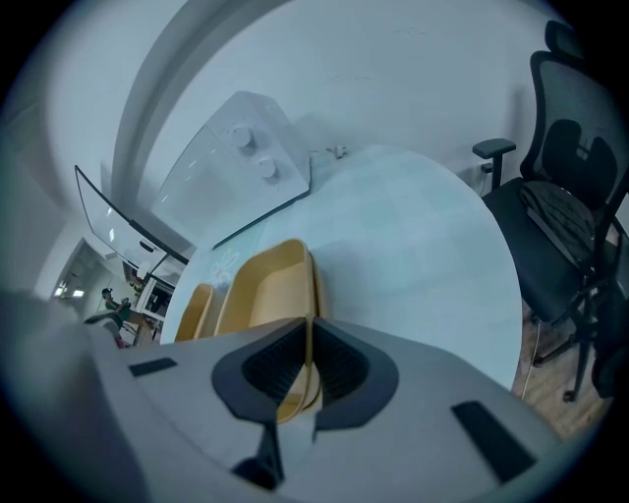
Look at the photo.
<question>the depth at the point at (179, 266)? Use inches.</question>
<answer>Approximately 64.9 in.</answer>
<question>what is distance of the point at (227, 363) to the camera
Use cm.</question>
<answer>The point at (227, 363) sits about 4.8 cm away.</answer>
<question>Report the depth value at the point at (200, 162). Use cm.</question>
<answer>Approximately 24.6 cm.</answer>
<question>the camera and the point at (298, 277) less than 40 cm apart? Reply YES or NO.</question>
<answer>YES</answer>
